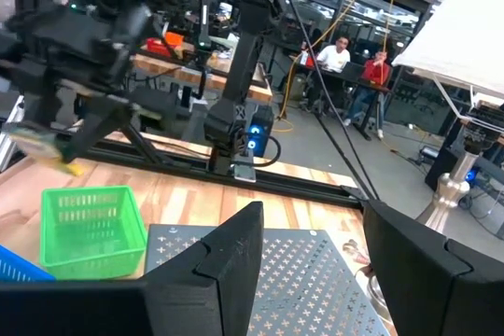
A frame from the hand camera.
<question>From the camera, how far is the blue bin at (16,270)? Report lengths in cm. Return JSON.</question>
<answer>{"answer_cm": 31.1}</answer>
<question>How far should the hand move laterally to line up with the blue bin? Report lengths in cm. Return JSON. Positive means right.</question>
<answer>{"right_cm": -29.3}</answer>
